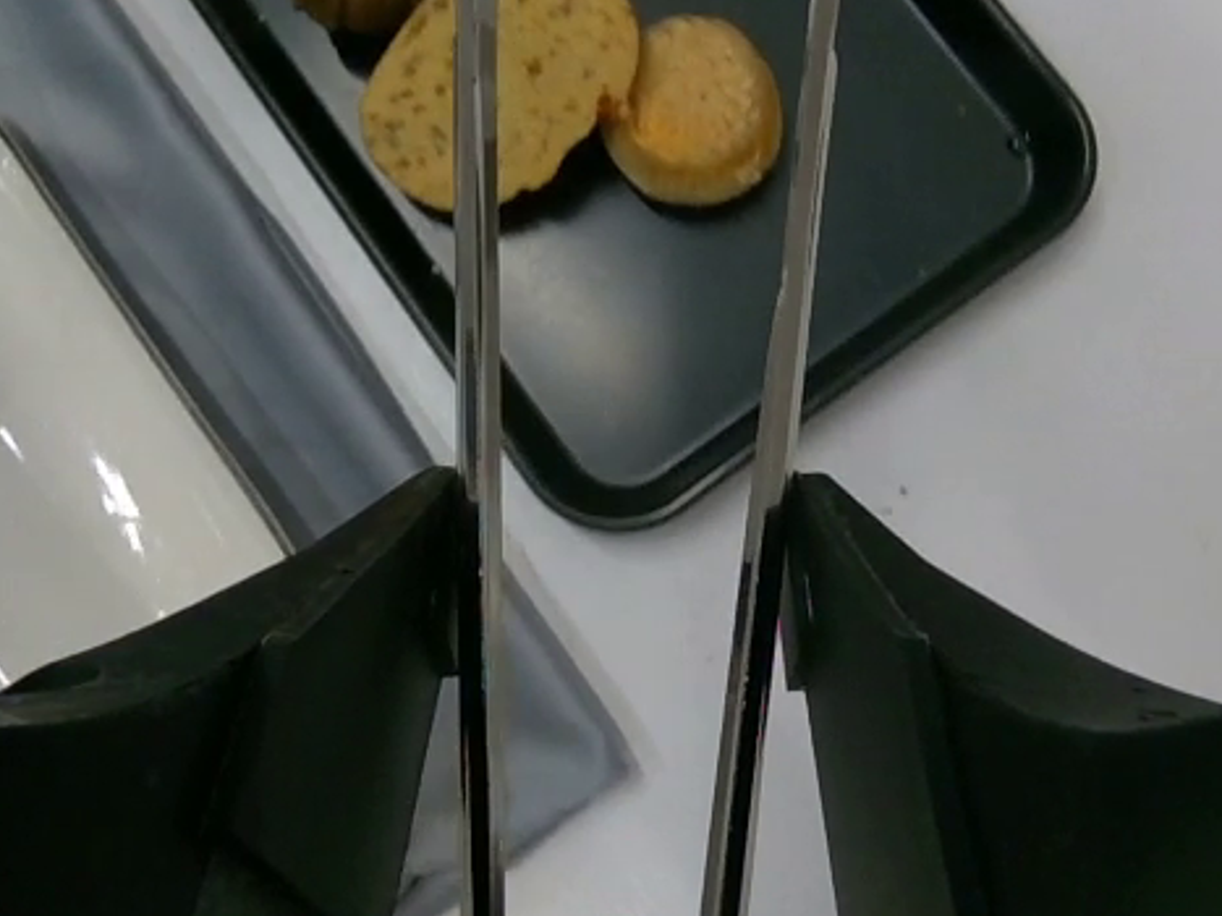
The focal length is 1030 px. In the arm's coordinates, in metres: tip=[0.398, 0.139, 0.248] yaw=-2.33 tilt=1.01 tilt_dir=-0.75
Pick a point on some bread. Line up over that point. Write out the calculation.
Bread: at (697, 140)
Where the gripper would land: (667, 501)
Offset right in the image ~ 0.012 m
Offset up in the image ~ 0.124 m
Image right, in the arm's axes = (cos(yaw), sin(yaw)) = (cos(-2.33), sin(-2.33)) = (-0.688, -0.725)
Image up, in the arm's axes = (-sin(yaw), cos(yaw)) = (0.725, -0.688)
Move = offset right * image right + offset up * image up = 0.012 * (-0.688, -0.725) + 0.124 * (0.725, -0.688) = (0.082, -0.094) m
Target = tip + move = (0.398, 0.139) + (0.082, -0.094) = (0.480, 0.045) m
Length of the move = sqrt(0.082**2 + (-0.094)**2) = 0.125 m
Lined up already (within 0.02 m)? 0.125 >= 0.02, so no
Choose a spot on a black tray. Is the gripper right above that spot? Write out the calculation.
Black tray: at (637, 304)
Where the gripper would land: (667, 501)
Offset right in the image ~ -0.012 m
Offset up in the image ~ 0.073 m
Image right, in the arm's axes = (cos(yaw), sin(yaw)) = (cos(-2.33), sin(-2.33)) = (-0.688, -0.725)
Image up, in the arm's axes = (-sin(yaw), cos(yaw)) = (0.725, -0.688)
Move = offset right * image right + offset up * image up = -0.012 * (-0.688, -0.725) + 0.073 * (0.725, -0.688) = (0.061, -0.042) m
Target = tip + move = (0.398, 0.139) + (0.061, -0.042) = (0.459, 0.097) m
Length of the move = sqrt(0.061**2 + (-0.042)**2) = 0.074 m
Lined up (within 0.02 m)? 0.074 >= 0.02, so no
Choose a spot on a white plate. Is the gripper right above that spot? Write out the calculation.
White plate: at (22, 498)
Where the gripper would land: (667, 501)
Offset right in the image ~ -0.236 m
Offset up in the image ~ 0.001 m
Image right, in the arm's axes = (cos(yaw), sin(yaw)) = (cos(-2.33), sin(-2.33)) = (-0.688, -0.725)
Image up, in the arm's axes = (-sin(yaw), cos(yaw)) = (0.725, -0.688)
Move = offset right * image right + offset up * image up = -0.236 * (-0.688, -0.725) + 0.001 * (0.725, -0.688) = (0.163, 0.170) m
Target = tip + move = (0.398, 0.139) + (0.163, 0.170) = (0.561, 0.309) m
Length of the move = sqrt(0.163**2 + 0.170**2) = 0.236 m
Lined up (within 0.02 m)? 0.236 >= 0.02, so no
